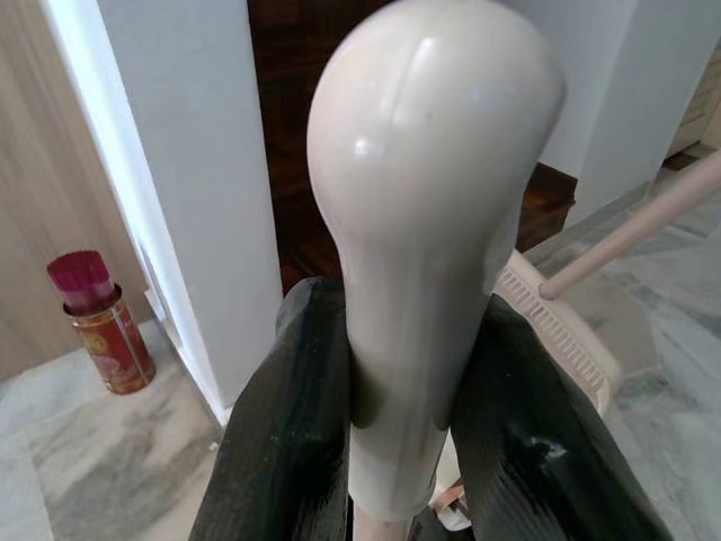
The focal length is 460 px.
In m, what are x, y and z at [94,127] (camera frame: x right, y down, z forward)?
(-0.473, -0.246, 0.805)

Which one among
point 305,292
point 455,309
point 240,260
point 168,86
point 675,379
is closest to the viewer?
point 455,309

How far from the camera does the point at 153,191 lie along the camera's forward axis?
1.860ft

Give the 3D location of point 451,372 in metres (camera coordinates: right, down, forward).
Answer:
(0.014, 0.017, 0.072)

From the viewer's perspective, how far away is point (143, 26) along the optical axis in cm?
46.1

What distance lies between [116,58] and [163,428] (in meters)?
0.718

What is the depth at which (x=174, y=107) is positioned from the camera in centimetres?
51.9

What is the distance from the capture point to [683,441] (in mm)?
898

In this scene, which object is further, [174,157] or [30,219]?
[30,219]

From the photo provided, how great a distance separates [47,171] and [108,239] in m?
0.181

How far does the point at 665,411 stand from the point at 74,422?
3.983ft

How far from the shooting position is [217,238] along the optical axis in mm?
638

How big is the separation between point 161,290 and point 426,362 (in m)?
0.901

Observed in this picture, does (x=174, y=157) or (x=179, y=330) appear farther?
(x=179, y=330)

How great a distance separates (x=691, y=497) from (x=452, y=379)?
3.337ft

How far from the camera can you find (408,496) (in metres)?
0.105

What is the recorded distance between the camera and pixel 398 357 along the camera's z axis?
2.69 inches

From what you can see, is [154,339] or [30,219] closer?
[30,219]

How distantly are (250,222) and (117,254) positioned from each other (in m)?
0.533

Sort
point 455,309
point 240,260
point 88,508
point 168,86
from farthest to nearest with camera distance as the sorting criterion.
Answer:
1. point 88,508
2. point 240,260
3. point 168,86
4. point 455,309

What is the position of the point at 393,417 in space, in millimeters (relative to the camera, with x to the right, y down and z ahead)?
(5, 26, 79)

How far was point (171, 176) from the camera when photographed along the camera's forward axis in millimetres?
557

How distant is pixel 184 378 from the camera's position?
1.014 metres
